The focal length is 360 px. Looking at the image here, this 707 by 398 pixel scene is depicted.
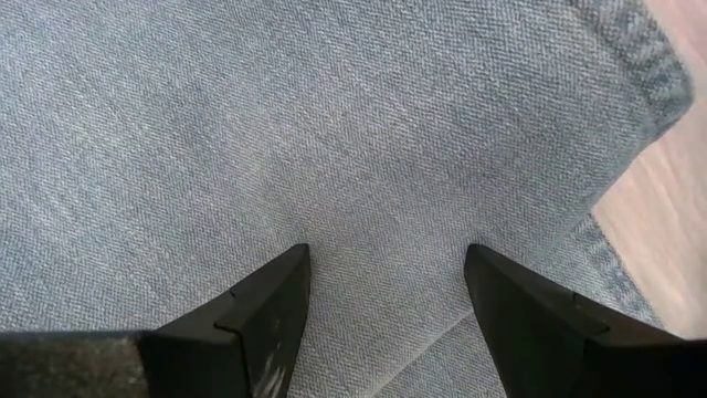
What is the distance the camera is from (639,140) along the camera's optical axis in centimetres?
10.9

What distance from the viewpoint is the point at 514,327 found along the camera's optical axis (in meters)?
0.079

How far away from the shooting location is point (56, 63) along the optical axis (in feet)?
0.343

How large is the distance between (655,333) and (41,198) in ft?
0.501

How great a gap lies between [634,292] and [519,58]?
84 millimetres

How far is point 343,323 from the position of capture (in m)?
0.107

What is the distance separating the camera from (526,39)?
10.4 centimetres

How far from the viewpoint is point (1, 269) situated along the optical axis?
0.360 feet

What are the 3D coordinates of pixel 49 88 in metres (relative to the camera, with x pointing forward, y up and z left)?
(0.105, 0.033, 0.090)

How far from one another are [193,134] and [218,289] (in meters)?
0.048

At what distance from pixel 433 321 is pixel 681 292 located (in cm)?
9.1

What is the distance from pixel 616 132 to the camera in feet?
0.350

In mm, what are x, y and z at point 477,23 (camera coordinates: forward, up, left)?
(105, 52, -37)

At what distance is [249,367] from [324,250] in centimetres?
5.1

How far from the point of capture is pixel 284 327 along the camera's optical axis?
7.8cm

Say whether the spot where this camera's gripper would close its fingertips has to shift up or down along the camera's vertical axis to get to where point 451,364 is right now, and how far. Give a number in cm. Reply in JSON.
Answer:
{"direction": "down", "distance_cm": 3.2}

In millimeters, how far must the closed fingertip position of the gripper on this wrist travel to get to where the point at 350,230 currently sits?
15

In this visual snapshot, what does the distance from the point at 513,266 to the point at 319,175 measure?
0.059m

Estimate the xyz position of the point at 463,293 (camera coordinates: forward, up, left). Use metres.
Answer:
(0.110, -0.029, -0.034)

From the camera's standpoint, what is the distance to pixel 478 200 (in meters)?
0.109

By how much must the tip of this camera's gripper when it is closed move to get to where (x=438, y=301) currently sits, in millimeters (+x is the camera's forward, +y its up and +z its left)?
(0, -12, -15)

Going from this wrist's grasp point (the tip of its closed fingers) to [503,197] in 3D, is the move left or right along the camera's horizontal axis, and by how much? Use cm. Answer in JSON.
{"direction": "right", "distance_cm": 3.5}
